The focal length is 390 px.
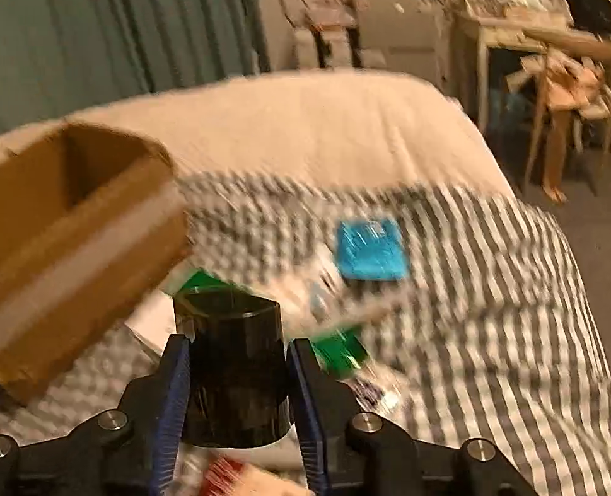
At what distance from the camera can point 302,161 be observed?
0.525 metres

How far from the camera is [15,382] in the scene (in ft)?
0.855

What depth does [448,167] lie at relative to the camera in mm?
468

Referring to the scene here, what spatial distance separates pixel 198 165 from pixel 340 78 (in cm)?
31.1

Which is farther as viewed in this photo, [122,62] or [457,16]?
[122,62]

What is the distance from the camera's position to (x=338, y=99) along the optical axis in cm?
58.9

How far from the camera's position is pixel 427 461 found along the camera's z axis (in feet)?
0.235

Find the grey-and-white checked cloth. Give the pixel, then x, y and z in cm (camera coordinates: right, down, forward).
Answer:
(524, 329), at (20.4, 7.3, 31.2)

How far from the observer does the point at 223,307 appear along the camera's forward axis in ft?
0.358

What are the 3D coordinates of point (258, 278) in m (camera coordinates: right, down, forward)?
(-0.050, 0.033, 0.415)

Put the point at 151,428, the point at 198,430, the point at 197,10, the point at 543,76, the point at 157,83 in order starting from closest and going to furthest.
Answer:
the point at 151,428 → the point at 198,430 → the point at 543,76 → the point at 197,10 → the point at 157,83

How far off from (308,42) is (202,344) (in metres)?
1.884

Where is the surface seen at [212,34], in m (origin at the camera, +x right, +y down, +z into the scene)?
(-0.530, -1.327, 2.095)

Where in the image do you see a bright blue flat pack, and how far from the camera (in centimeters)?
(369,247), 41.1 centimeters

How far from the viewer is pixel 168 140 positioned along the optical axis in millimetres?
577

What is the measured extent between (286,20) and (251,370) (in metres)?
2.322

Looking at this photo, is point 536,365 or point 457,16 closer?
point 536,365

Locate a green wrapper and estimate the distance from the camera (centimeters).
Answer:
(341, 348), 32.1 centimeters

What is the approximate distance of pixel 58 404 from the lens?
29.5 centimetres

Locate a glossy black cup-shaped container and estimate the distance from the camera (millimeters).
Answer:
(234, 373), 104 millimeters

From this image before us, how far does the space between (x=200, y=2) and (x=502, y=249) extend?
2.324 m
